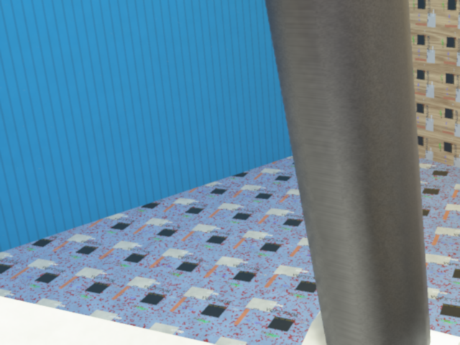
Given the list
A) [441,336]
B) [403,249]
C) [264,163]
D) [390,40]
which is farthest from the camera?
[264,163]

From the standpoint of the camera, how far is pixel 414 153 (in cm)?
31.4

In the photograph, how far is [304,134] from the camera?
302 millimetres

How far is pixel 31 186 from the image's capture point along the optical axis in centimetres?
299.9

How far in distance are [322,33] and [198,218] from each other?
9.546 ft

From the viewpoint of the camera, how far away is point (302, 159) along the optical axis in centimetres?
31.5

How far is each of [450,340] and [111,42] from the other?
2857 mm

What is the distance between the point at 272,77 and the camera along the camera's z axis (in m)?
3.69

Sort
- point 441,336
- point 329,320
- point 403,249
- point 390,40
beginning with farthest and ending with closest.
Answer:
point 441,336 > point 329,320 > point 403,249 > point 390,40

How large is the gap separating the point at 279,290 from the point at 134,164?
1181 millimetres

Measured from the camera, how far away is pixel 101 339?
65.6 centimetres

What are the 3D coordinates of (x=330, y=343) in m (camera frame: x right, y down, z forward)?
(0.060, 0.101, 0.384)

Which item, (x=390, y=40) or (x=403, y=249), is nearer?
(x=390, y=40)

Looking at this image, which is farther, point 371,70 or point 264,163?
point 264,163

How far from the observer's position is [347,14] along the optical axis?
0.861 feet

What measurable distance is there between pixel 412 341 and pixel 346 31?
190 mm

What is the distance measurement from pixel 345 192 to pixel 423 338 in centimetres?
12.0

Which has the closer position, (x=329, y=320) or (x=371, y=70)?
(x=371, y=70)

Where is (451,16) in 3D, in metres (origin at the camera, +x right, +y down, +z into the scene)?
(1.122, -0.790, 3.280)

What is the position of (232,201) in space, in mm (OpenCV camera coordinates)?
(13, 150, 3318)

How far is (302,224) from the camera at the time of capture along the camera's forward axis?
2.98 metres

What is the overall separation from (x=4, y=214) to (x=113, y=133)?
641 millimetres

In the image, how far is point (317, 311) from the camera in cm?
229.1
